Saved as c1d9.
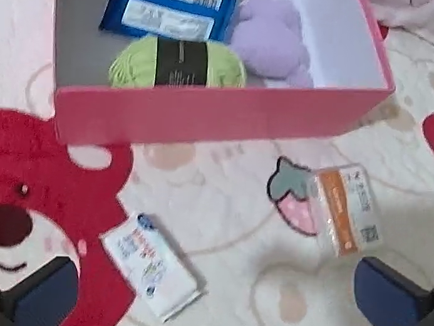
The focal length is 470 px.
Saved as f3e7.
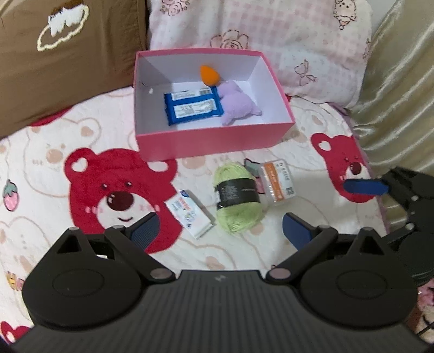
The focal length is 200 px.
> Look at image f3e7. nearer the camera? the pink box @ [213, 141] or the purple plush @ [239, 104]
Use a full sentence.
Of the two, the pink box @ [213, 141] and the purple plush @ [239, 104], the one nearest the camera is the pink box.
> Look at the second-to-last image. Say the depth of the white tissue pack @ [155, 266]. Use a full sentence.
In camera coordinates, the white tissue pack @ [155, 266] has a depth of 14.4 inches.
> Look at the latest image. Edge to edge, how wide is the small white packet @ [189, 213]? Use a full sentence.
The real-world width of the small white packet @ [189, 213] is close to 1.7 inches.
